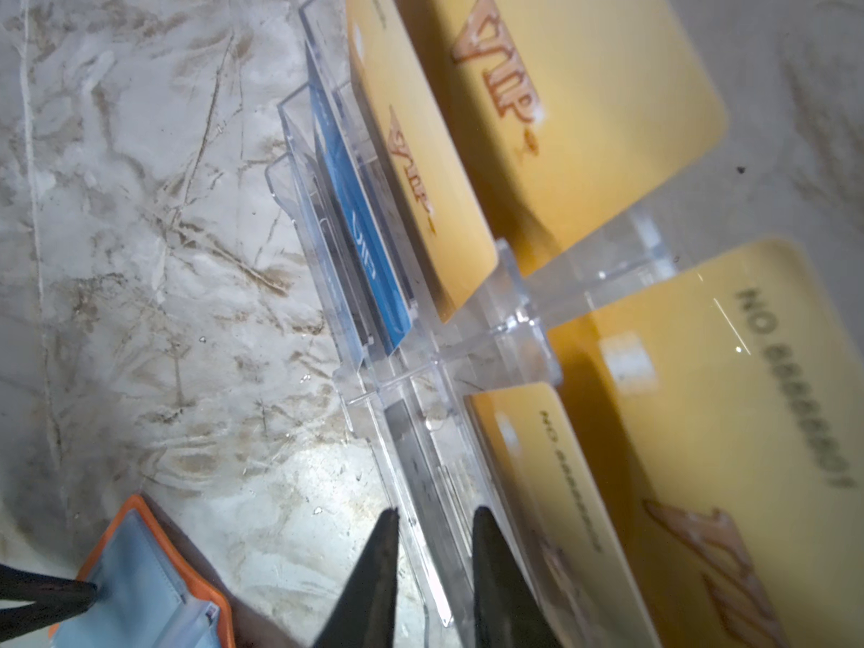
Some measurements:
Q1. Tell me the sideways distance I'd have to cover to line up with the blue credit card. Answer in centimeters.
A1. 2.0 left

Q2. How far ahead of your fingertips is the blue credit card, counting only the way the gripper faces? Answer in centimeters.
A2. 5.0

